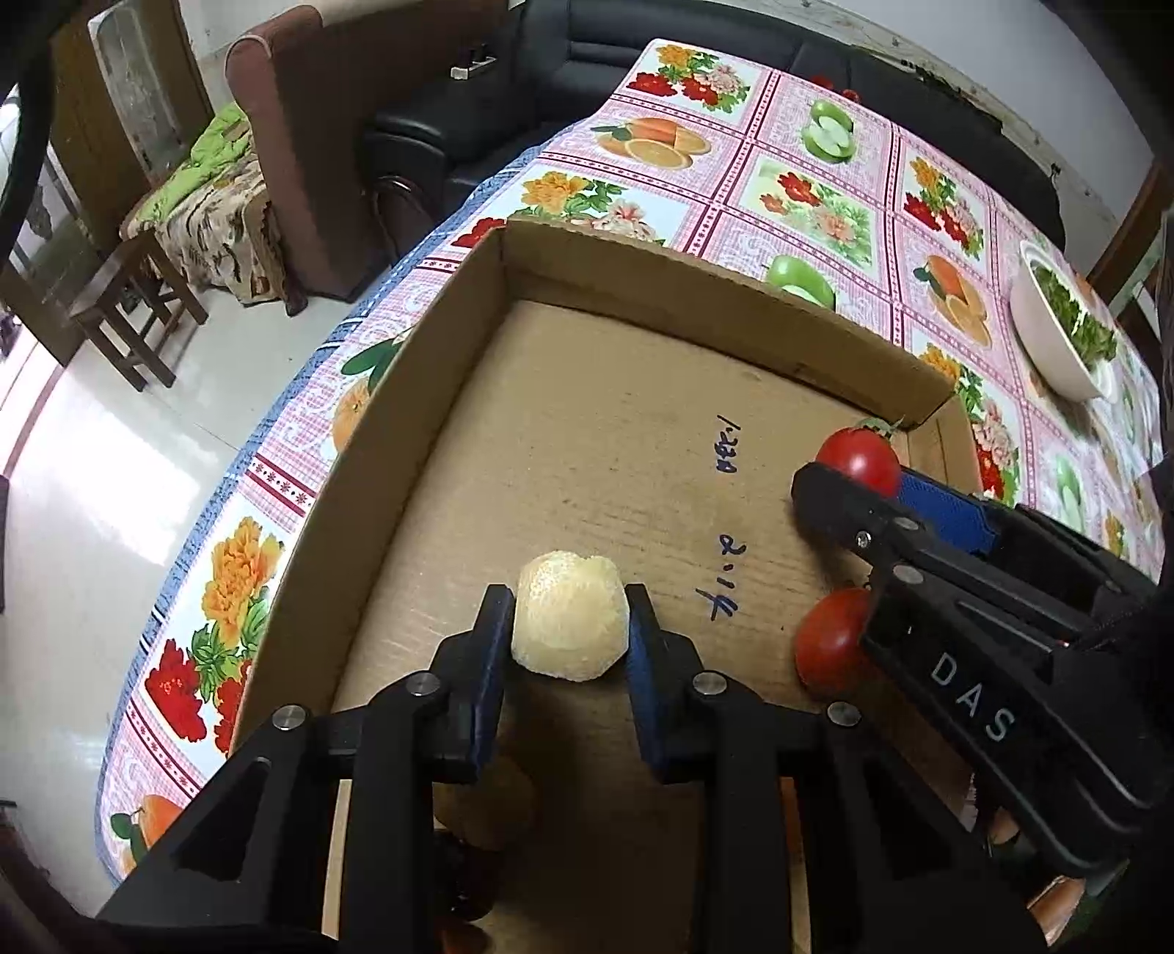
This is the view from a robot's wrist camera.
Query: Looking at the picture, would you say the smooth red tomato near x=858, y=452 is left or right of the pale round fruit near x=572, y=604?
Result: right
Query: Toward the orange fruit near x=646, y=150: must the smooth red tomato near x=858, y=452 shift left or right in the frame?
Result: left
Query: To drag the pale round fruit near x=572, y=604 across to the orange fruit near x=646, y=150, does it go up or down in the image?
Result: up
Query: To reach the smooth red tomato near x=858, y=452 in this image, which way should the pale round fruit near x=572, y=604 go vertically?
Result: up
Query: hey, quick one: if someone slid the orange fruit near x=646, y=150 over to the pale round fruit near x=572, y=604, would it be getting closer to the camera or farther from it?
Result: closer
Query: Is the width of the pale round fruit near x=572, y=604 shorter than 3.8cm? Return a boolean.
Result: true
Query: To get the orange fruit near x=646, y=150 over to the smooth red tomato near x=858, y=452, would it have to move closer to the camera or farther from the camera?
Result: closer
